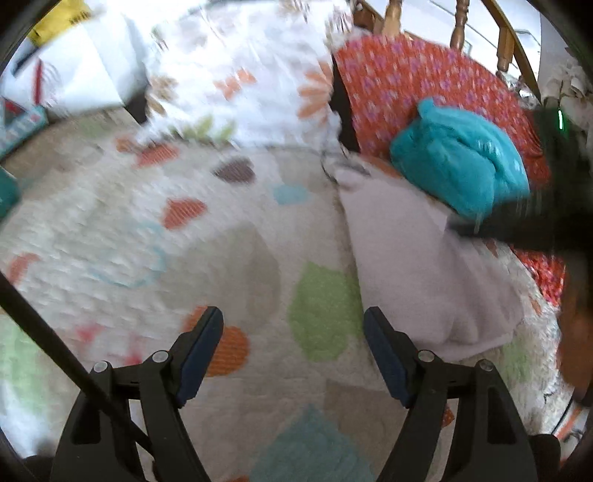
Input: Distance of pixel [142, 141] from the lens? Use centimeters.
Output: about 32 cm
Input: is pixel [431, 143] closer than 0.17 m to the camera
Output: no
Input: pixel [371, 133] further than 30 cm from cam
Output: yes
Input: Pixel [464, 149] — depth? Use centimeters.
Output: about 32 cm
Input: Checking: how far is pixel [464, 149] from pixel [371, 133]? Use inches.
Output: about 9 in
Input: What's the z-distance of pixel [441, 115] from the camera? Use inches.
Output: about 13 in
